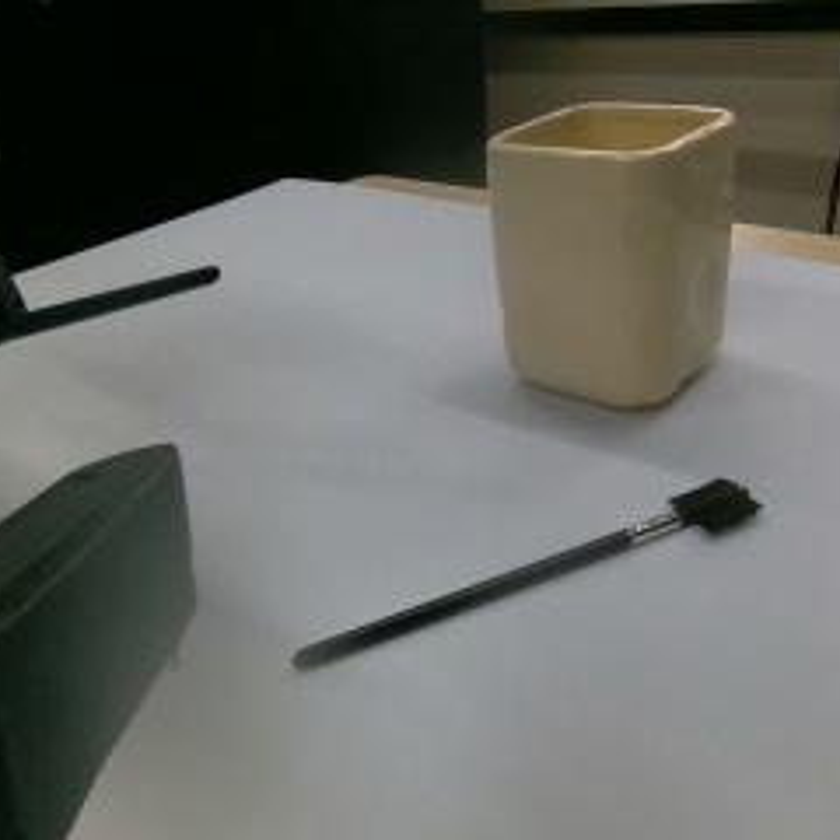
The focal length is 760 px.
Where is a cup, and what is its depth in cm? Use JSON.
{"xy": [610, 173], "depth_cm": 26.9}
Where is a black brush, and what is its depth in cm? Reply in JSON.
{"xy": [708, 509], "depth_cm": 26.6}
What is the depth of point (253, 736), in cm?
20.9
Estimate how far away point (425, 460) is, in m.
0.31
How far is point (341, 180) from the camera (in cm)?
125.9
